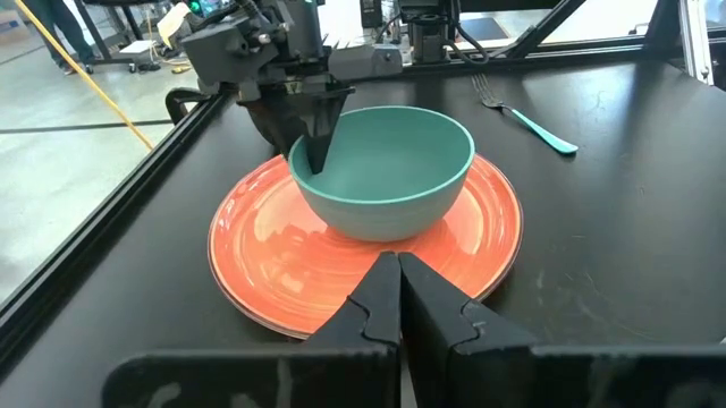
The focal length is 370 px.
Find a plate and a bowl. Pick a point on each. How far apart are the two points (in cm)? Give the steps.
Plate: pixel (290, 266), depth ≈ 29.9 cm
Bowl: pixel (383, 190), depth ≈ 34.5 cm
Gap across the image ≈ 10.1 cm
Depth gap = 34.5 − 29.9 = 4.6 cm
Distance = √(gap across the image² + depth gap²) = √(10.1² + 4.6²) = 11.1 cm
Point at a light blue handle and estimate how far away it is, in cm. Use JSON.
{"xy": [565, 147], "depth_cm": 40.3}
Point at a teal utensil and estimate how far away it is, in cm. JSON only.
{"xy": [492, 102], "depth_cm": 50.9}
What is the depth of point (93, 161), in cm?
234.2
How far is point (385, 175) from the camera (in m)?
0.348
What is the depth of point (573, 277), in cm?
27.8
